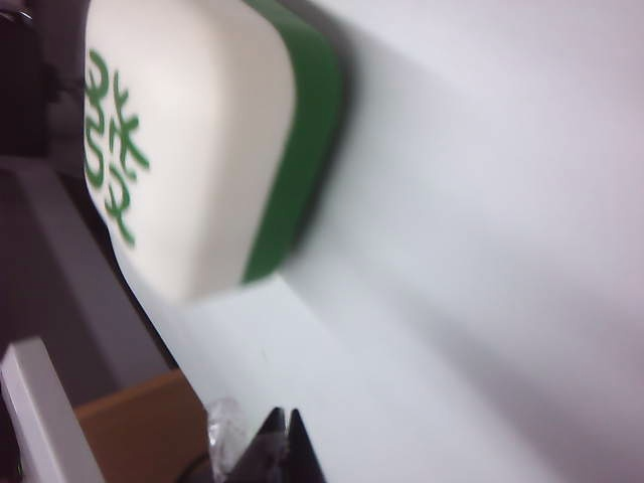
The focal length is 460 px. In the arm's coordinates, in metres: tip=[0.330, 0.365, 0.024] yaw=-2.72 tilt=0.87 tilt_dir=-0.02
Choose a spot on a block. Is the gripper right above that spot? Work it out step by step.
Block: at (201, 130)
Going straight down, the gripper lands at: (460, 333)
Offset right in the picture ≈ -0.045 m
Offset up in the picture ≈ 0.059 m
Picture right, in the arm's axes = (cos(yaw), sin(yaw)) = (cos(-2.72), sin(-2.72)) = (-0.912, -0.409)
Picture up, in the arm's axes = (-sin(yaw), cos(yaw)) = (0.409, -0.912)
Move = offset right · picture right + offset up · picture up = -0.045 · (-0.912, -0.409) + 0.059 · (0.409, -0.912) = (0.065, -0.035) m
Goal = tip + move = (0.330, 0.365) + (0.065, -0.035) = (0.395, 0.330) m
Distance to move = √(0.065² + (-0.035)²) = 0.074 m
Lined up (within 0.02 m)? 0.074 ≥ 0.02, so no
